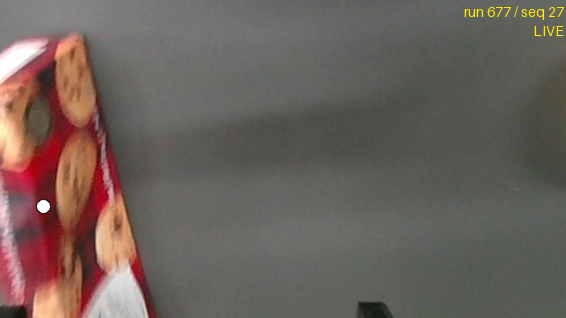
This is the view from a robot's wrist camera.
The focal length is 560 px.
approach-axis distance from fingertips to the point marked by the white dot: 10.7 centimeters
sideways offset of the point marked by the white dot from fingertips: left 7.7 centimeters
